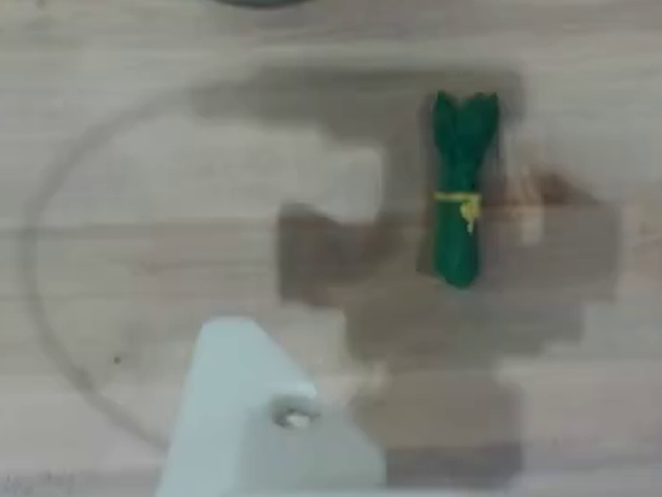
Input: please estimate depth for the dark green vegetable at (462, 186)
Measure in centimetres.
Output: 34.4
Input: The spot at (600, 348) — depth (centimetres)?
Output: 36.6
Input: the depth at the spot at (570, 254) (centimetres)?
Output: 36.5
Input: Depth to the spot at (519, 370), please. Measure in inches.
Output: 14.5
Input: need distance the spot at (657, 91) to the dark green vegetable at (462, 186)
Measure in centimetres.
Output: 12.8
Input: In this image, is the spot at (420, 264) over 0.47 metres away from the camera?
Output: no
